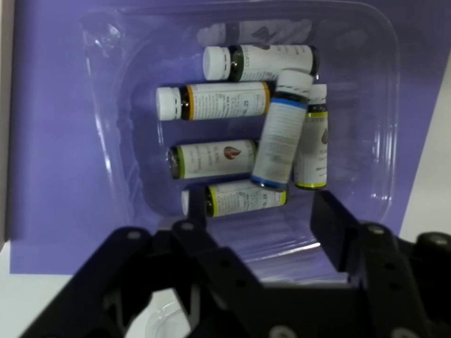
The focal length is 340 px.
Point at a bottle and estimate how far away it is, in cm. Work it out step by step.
Location: (281, 133)
Edges: (267, 187), (297, 70)
Apparent size = √((297 − 267)² + (187 − 70)²) = 121 px
True size ≈ 7.9 cm
Distance from the camera = focal length × true size ÷ apparent size = 340 × 7.9 ÷ 121 = 22.2 cm
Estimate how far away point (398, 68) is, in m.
0.28
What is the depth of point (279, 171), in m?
0.23
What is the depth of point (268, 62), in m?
0.22
